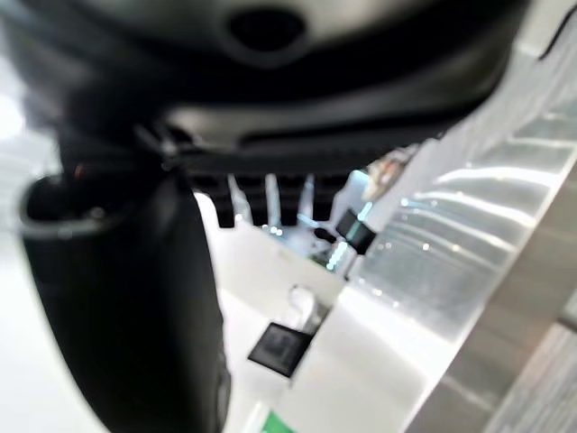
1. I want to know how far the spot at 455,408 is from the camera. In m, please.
0.186 meters.
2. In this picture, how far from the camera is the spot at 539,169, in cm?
21.1 centimeters.
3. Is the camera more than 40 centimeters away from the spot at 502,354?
No.
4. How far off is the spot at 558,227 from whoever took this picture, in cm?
17.9 centimeters.
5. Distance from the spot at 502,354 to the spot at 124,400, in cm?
22.5 centimeters.
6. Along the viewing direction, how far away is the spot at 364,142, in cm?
6.0 centimeters.
